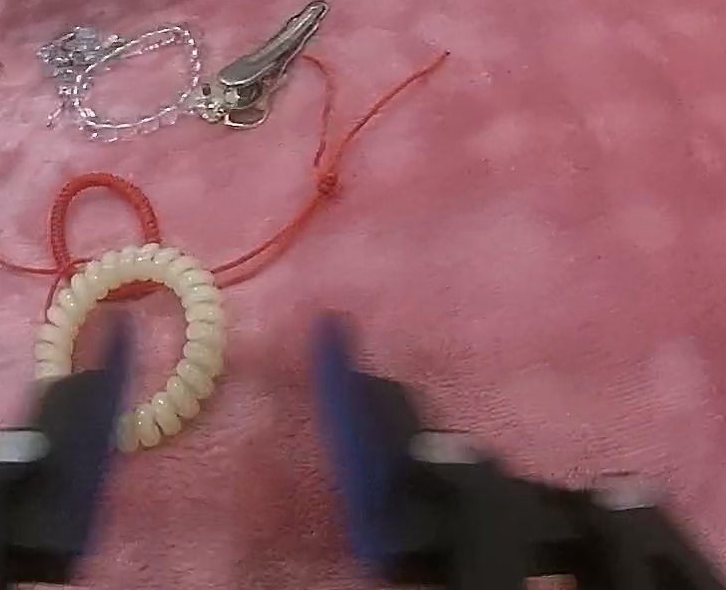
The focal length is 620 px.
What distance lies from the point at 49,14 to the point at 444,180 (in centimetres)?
22.9

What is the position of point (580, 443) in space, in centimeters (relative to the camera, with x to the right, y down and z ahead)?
(4.6, 3.2, 12.1)

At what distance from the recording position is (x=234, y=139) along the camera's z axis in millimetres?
182

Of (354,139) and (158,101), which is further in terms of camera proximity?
(158,101)

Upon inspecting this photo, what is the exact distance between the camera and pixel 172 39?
21.6cm

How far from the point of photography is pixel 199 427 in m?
0.139

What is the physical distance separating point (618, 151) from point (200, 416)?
0.124 meters

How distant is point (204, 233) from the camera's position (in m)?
0.167

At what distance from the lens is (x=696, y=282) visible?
130mm

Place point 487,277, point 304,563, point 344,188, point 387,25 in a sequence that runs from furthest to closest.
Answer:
1. point 387,25
2. point 344,188
3. point 487,277
4. point 304,563

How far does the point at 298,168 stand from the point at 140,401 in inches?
3.04

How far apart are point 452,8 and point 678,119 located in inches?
3.35

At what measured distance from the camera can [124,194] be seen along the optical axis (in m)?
0.178

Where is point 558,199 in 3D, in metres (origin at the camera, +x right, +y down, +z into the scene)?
(0.050, -0.022, 0.148)

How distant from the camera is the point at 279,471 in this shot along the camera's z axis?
5.15 inches

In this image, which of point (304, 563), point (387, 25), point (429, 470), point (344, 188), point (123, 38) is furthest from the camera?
point (123, 38)

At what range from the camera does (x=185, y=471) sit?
0.134 m

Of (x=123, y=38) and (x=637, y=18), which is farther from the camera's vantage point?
(x=123, y=38)

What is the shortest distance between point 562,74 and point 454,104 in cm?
3.4

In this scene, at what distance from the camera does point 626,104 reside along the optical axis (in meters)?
0.156

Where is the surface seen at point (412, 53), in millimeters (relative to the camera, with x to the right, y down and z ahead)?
(18, -74, 183)

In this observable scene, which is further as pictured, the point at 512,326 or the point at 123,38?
the point at 123,38

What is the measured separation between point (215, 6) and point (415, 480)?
8.22 inches
